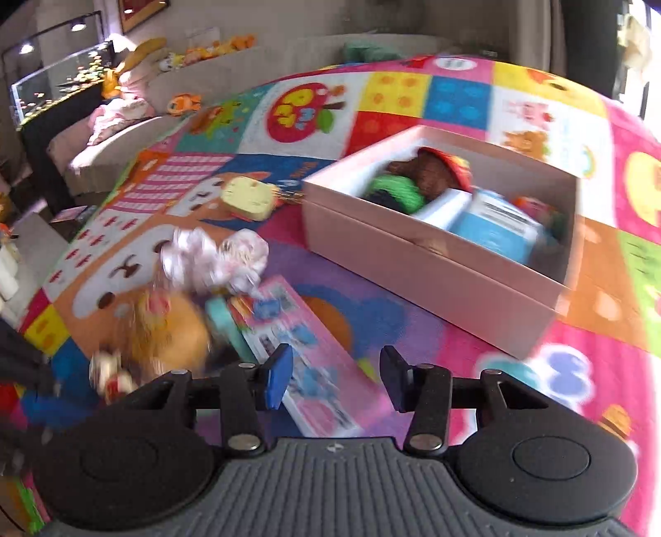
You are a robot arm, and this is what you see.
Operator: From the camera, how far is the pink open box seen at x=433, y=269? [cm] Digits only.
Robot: 19.0
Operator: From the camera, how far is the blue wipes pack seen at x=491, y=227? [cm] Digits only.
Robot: 20.2
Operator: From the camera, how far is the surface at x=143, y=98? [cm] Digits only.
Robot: 142.3
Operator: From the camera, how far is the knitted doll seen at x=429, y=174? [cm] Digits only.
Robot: 24.3
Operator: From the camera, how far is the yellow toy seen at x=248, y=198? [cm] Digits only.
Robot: 30.0
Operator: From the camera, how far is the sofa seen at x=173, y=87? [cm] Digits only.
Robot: 132.4
